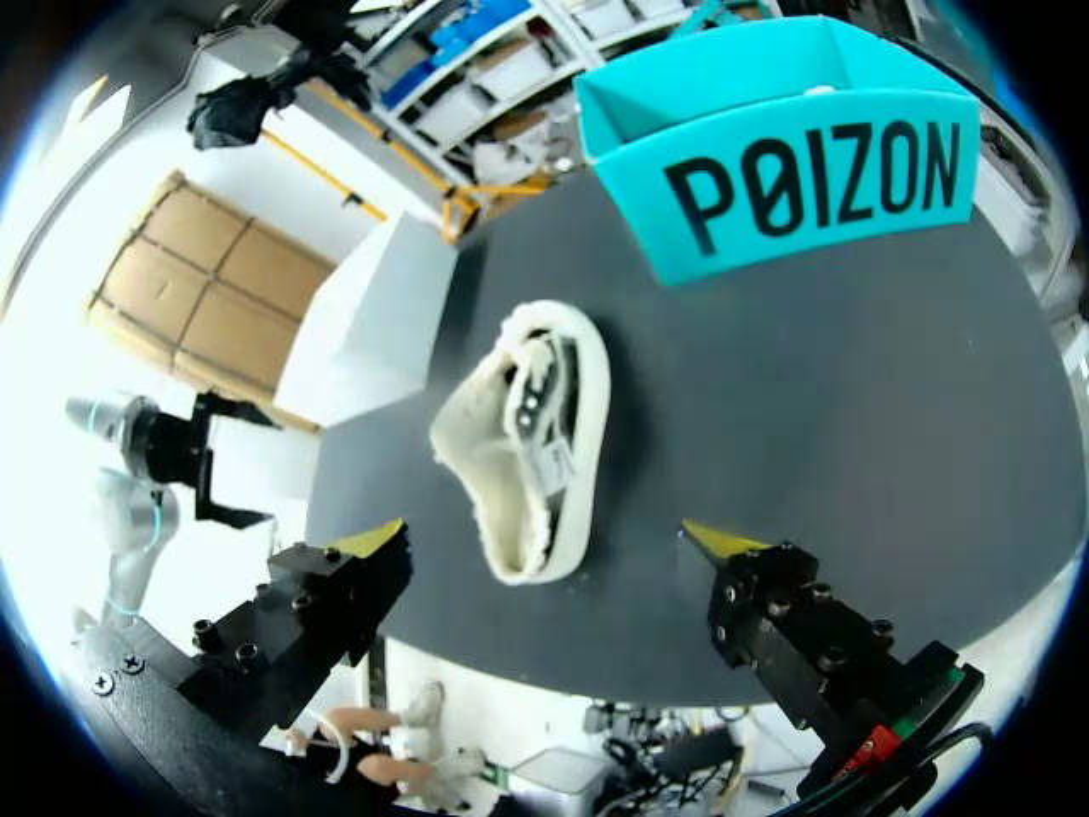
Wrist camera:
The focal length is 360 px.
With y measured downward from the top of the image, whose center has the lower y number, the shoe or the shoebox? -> the shoebox
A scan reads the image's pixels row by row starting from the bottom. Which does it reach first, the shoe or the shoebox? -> the shoe
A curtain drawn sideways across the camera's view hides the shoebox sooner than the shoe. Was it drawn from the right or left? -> right
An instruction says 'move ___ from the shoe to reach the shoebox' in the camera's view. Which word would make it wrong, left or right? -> left
